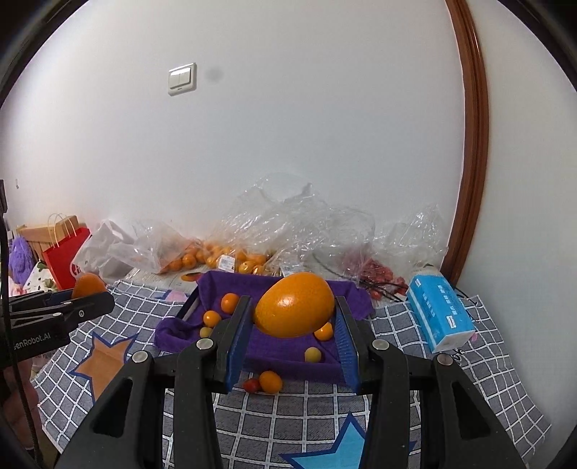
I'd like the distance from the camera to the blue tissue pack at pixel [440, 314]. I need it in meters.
0.306

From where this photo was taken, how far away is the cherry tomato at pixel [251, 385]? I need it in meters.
0.265

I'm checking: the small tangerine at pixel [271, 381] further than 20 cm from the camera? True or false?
True.

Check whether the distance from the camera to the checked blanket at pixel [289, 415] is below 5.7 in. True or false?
False.

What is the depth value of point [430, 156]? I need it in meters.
0.468

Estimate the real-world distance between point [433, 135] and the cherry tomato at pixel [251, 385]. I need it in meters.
0.669

